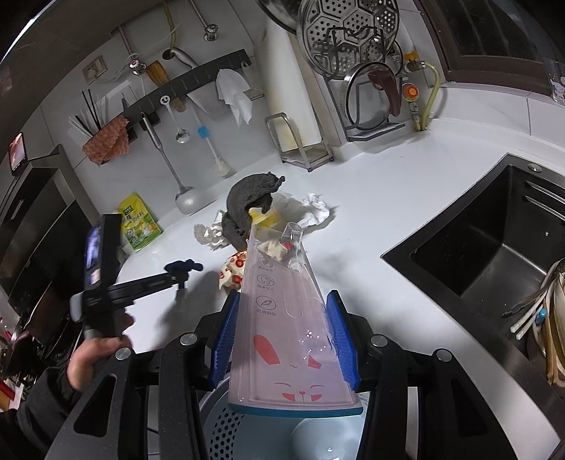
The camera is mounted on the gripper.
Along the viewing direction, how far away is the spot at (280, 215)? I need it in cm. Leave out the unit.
37.2
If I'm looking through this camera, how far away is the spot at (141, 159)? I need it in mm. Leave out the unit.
610
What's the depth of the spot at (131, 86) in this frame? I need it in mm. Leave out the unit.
493
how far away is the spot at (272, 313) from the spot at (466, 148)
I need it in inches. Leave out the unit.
21.7
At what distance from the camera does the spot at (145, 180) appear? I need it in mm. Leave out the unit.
642
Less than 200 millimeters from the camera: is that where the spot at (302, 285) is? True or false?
True
